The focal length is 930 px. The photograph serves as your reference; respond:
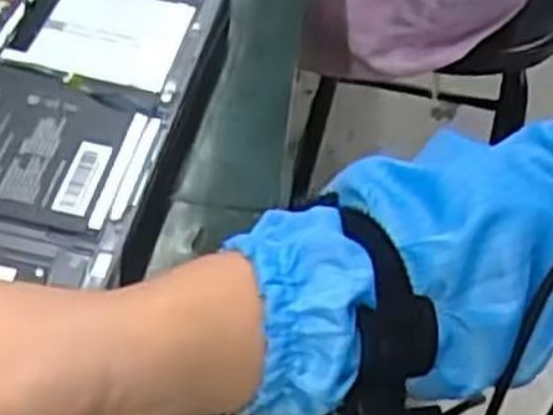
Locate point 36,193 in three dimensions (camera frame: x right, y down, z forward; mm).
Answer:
(-105, -6, 403)

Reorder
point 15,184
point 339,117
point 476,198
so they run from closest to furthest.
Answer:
point 476,198 < point 15,184 < point 339,117

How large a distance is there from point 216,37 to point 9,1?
11.3 cm

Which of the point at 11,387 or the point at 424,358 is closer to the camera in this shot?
the point at 11,387

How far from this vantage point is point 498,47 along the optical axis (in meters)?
1.054

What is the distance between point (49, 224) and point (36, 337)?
10.1cm

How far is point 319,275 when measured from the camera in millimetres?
345

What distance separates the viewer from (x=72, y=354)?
0.299m

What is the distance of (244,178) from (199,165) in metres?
0.024

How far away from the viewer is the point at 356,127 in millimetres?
1585

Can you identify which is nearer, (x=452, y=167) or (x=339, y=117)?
(x=452, y=167)

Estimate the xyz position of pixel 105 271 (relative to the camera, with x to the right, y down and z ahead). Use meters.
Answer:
(-0.071, 0.026, 0.382)

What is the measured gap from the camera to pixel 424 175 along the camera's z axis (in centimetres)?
38.2

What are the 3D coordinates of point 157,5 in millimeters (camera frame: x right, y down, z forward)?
(-66, -112, 507)

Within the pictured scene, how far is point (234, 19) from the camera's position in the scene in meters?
0.526

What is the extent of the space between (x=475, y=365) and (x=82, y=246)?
0.170 metres

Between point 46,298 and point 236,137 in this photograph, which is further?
point 236,137

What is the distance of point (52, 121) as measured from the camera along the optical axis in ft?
1.408

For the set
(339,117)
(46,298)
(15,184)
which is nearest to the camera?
(46,298)

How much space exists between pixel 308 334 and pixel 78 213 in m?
0.121

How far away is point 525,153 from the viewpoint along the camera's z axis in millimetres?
403

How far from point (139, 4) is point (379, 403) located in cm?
25.9

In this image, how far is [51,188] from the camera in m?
0.411
